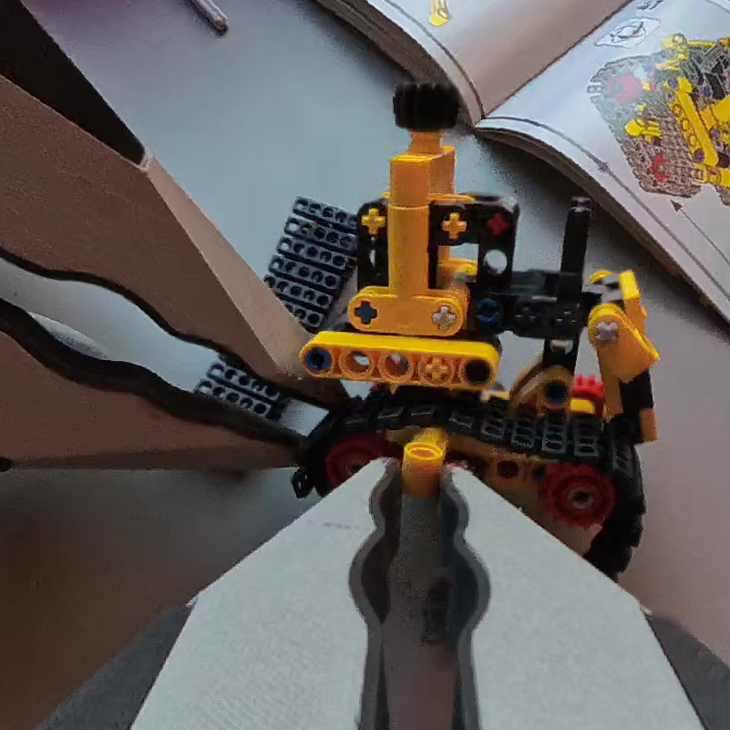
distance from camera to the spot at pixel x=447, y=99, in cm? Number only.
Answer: 15.0
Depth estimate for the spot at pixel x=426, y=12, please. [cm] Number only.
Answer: 26.5
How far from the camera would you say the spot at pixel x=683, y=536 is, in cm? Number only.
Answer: 18.9
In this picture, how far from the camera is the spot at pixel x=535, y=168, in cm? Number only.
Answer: 25.3
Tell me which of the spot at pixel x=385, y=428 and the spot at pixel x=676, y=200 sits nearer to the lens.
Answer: spot at pixel x=385, y=428
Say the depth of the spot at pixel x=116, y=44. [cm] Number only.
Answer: 28.3
